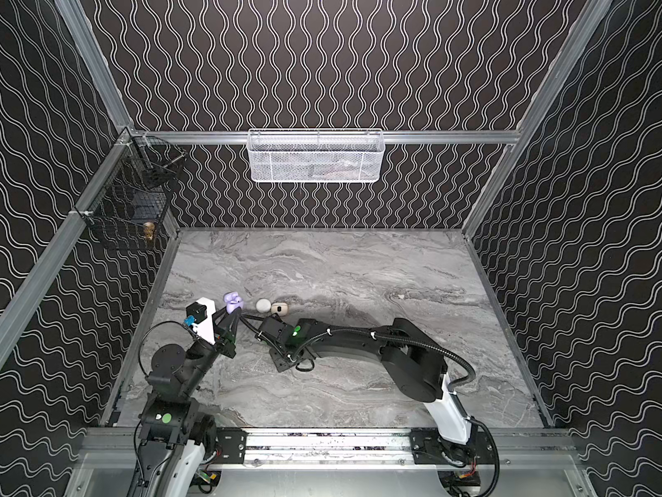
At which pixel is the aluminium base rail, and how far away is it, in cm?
(102, 447), 77.7 cm
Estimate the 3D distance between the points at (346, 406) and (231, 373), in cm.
33.3
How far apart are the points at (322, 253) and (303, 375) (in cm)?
45.9
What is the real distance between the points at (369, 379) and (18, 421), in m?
0.783
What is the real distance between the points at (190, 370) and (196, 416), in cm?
8.9
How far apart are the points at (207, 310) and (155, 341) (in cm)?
46.7
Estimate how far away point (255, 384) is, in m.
0.863
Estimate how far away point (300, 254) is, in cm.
115.6
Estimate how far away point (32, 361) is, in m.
0.624
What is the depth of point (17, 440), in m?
0.595
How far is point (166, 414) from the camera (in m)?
0.539
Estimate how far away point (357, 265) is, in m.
1.123
